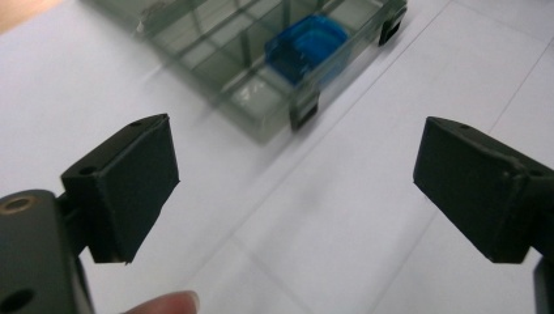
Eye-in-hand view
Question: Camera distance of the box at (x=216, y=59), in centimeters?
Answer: 24.9 cm

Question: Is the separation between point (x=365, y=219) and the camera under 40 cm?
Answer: yes

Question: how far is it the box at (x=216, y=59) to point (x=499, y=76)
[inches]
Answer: 9.6 in

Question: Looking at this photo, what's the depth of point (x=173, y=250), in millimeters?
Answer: 180 mm

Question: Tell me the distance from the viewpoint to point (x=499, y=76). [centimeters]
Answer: 23.8 cm

